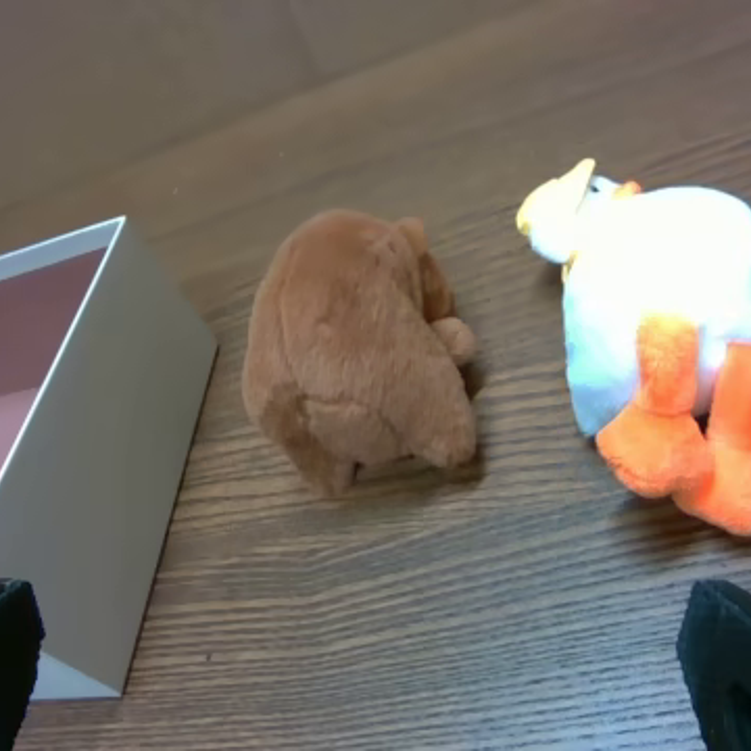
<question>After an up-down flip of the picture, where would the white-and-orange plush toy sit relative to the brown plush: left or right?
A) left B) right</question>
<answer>B</answer>
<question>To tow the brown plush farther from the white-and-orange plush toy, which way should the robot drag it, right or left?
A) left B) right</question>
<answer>A</answer>
